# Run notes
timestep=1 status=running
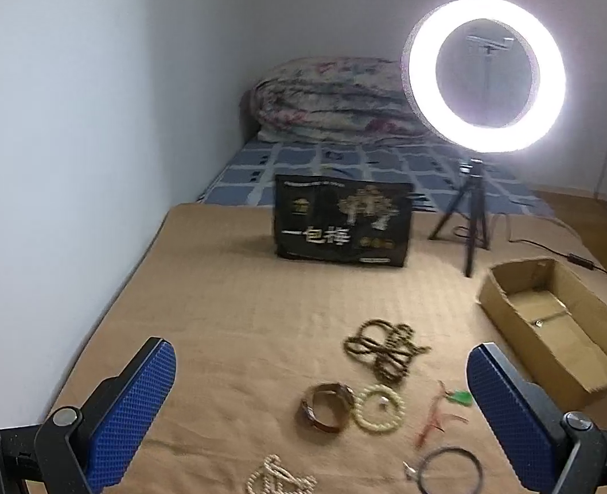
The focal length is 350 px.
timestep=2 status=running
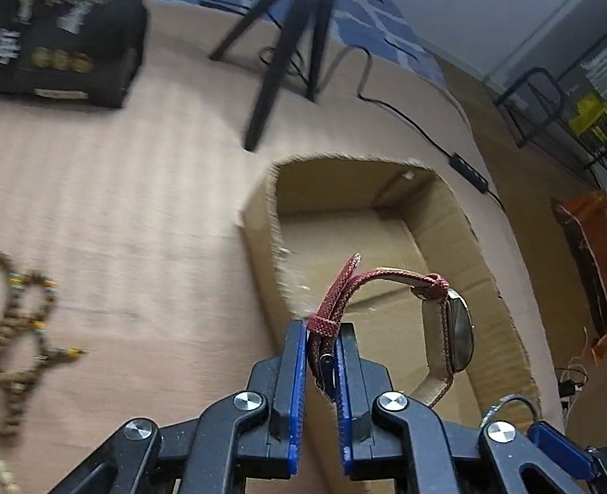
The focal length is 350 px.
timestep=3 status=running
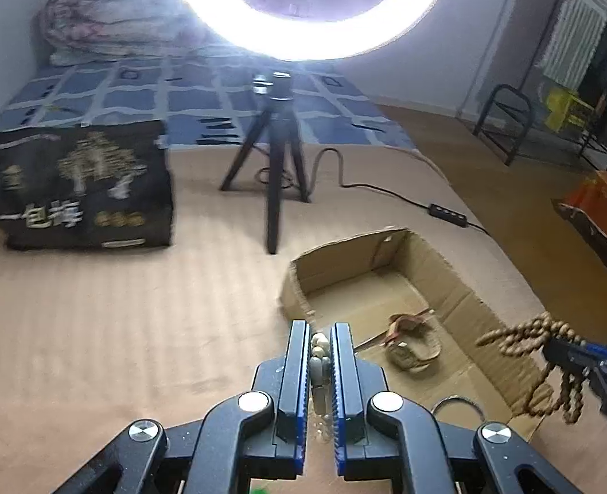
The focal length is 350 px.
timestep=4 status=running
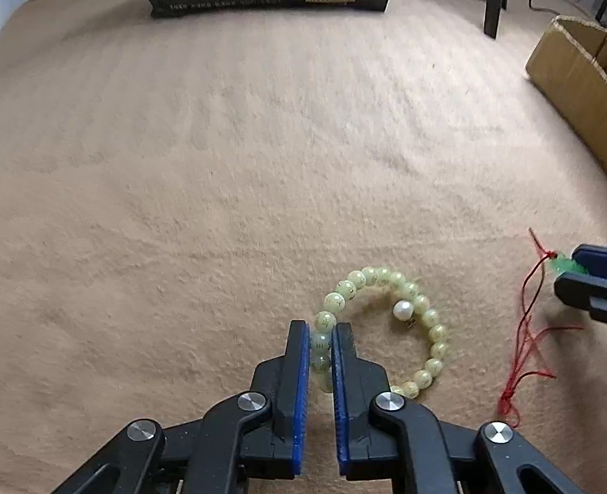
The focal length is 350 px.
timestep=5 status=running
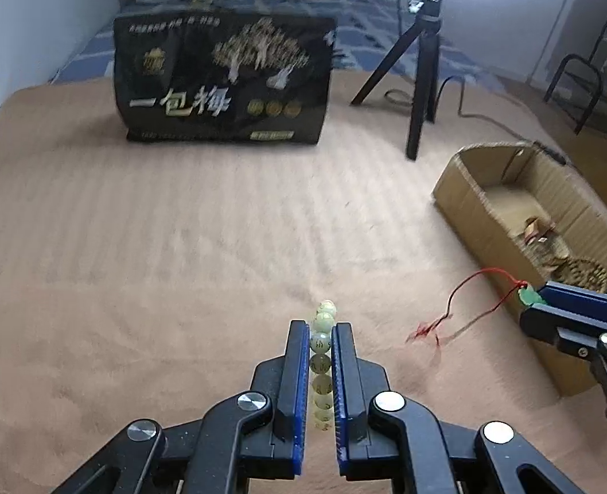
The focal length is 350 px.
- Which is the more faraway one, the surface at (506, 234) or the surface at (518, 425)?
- the surface at (506, 234)
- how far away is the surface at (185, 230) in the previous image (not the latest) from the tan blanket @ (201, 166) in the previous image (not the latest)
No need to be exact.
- around 4 cm
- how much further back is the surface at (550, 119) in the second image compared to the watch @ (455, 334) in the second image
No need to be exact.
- around 125 cm
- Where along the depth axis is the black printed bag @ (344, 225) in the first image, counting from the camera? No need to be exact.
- around 60 cm
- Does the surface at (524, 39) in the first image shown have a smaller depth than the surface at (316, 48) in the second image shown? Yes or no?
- no
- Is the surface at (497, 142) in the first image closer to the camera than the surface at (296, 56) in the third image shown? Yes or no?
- no
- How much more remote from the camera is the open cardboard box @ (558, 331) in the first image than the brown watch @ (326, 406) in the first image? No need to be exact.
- around 6 cm
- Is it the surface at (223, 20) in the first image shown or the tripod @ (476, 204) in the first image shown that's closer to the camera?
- the tripod @ (476, 204) in the first image shown
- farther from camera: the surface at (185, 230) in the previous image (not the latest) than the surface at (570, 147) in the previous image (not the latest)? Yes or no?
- no
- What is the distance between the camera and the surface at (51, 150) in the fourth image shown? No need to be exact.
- around 19 cm
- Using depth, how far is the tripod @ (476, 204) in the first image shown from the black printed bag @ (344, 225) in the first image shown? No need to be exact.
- around 24 cm
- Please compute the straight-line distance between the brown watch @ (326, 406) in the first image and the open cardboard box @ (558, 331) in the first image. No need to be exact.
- around 38 cm
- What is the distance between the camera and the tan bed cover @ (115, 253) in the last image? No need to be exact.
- around 28 cm
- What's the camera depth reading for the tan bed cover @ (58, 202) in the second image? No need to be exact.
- around 20 cm
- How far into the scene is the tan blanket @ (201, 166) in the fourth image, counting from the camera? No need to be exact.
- around 18 cm
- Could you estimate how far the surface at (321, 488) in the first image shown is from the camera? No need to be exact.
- around 29 cm
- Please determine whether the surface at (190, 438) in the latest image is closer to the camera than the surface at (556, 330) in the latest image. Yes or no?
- yes
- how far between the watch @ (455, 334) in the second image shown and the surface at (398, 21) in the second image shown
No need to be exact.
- around 83 cm
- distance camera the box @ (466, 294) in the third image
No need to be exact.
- around 35 cm
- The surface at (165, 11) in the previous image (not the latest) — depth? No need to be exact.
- around 27 cm
